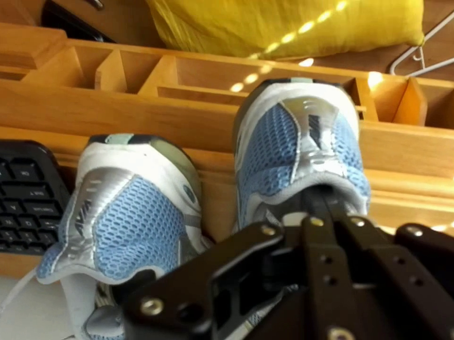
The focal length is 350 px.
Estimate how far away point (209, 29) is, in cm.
52.4
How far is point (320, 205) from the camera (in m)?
0.144
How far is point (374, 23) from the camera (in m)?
0.492
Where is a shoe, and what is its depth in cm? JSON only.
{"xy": [130, 236], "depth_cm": 20.3}
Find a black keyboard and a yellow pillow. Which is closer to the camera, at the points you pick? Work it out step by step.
Black keyboard: pixel (8, 194), depth ≈ 28.2 cm
Yellow pillow: pixel (256, 29), depth ≈ 50.6 cm
Depths: 28.2 < 50.6
Closer: black keyboard
